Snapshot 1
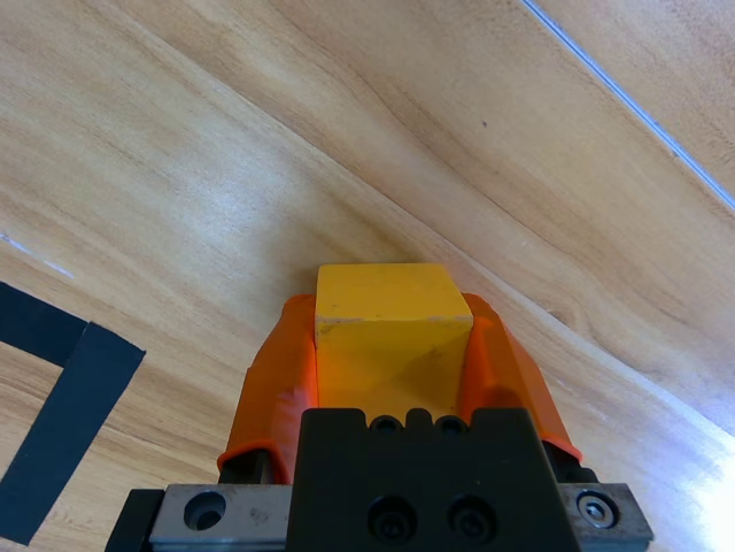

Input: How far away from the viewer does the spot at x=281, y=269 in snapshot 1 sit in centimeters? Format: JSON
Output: {"answer_cm": 14.5}
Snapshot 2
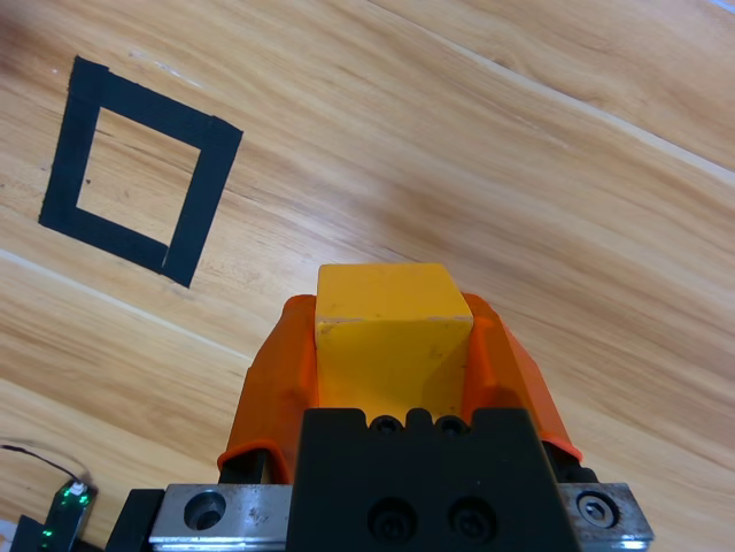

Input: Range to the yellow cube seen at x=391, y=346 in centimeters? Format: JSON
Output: {"answer_cm": 12.5}
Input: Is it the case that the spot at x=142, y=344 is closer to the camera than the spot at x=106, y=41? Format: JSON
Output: {"answer": false}
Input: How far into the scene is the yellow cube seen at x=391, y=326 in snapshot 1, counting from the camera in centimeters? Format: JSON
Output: {"answer_cm": 11.9}
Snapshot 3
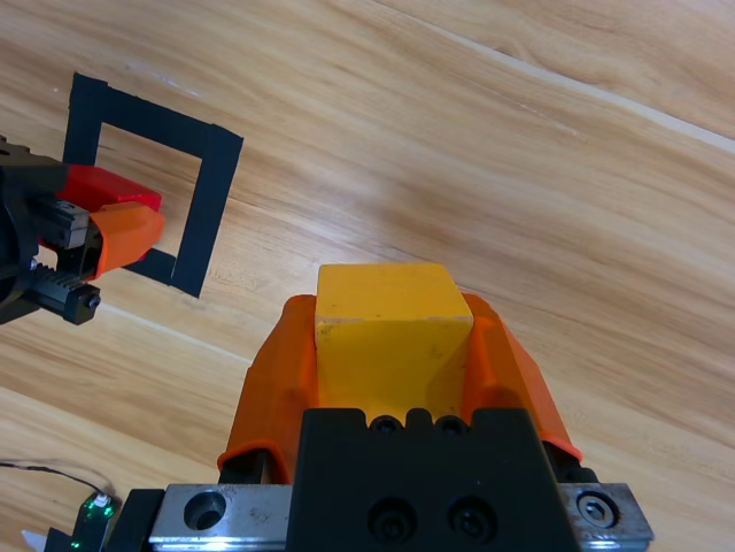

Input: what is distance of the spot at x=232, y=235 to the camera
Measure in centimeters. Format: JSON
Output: {"answer_cm": 26.8}
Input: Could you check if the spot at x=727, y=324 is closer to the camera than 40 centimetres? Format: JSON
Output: {"answer": true}
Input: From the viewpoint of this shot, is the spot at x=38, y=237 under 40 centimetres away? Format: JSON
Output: {"answer": true}
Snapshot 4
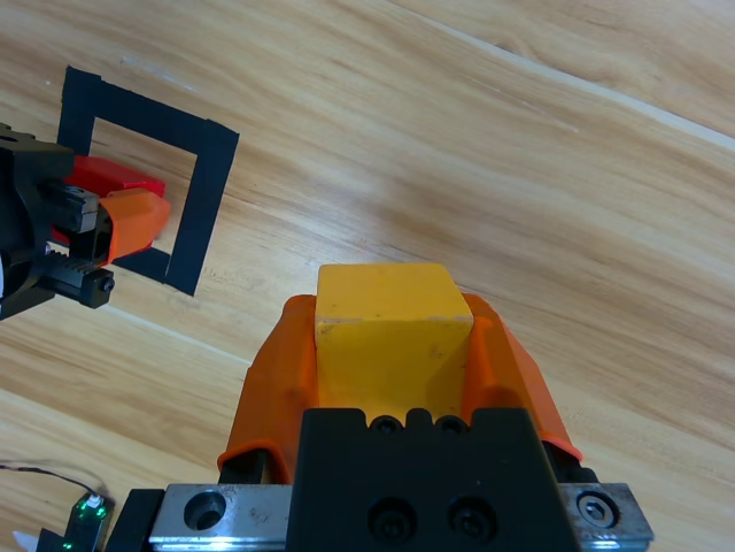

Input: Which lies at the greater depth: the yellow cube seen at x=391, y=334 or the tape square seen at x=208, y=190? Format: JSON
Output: {"answer": "tape square"}
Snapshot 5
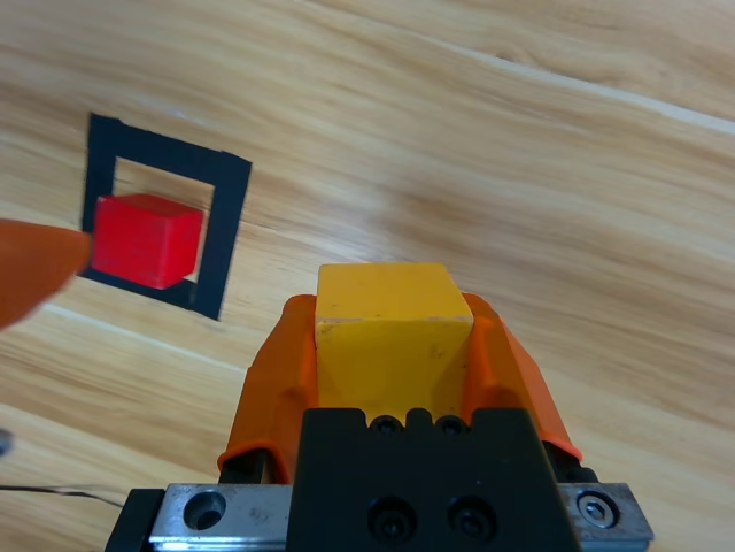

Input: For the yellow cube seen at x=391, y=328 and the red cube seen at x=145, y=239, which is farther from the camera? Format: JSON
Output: {"answer": "red cube"}
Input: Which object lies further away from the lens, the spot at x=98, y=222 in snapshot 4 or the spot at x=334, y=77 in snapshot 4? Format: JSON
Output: {"answer": "spot at x=334, y=77 in snapshot 4"}
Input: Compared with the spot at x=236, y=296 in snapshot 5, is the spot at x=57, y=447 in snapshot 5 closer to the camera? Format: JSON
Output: {"answer": false}
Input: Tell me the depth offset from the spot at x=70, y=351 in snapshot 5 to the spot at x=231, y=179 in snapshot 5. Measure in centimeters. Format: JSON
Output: {"answer_cm": -4.6}
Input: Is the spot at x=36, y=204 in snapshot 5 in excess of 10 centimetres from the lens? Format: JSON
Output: {"answer": true}
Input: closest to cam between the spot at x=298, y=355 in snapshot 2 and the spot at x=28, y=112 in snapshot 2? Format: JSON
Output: {"answer": "spot at x=298, y=355 in snapshot 2"}
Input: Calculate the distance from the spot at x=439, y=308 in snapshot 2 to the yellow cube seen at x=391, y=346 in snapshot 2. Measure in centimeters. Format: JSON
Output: {"answer_cm": 1.7}
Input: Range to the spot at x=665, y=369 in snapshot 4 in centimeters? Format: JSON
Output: {"answer_cm": 26.3}
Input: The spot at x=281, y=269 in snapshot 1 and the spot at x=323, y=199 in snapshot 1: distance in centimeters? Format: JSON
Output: {"answer_cm": 2.6}
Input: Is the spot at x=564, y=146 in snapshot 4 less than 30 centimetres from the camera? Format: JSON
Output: {"answer": true}
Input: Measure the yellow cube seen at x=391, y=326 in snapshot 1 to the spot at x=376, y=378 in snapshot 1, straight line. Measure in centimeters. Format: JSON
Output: {"answer_cm": 1.8}
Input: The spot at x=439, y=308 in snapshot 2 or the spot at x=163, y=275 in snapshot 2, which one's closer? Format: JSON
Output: {"answer": "spot at x=439, y=308 in snapshot 2"}
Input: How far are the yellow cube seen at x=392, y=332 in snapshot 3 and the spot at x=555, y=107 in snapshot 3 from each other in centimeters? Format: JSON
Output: {"answer_cm": 17.8}
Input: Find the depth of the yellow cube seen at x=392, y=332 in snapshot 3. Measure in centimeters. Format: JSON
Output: {"answer_cm": 12.2}
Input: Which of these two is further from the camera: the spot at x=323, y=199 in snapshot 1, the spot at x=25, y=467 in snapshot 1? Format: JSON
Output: {"answer": "spot at x=25, y=467 in snapshot 1"}
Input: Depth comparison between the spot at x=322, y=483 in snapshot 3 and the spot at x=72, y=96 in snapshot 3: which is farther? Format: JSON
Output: {"answer": "spot at x=72, y=96 in snapshot 3"}
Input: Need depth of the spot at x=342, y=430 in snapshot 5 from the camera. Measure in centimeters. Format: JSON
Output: {"answer_cm": 7.9}
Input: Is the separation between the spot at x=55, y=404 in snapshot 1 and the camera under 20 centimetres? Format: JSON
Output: {"answer": true}
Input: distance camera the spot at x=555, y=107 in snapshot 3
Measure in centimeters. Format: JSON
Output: {"answer_cm": 23.2}
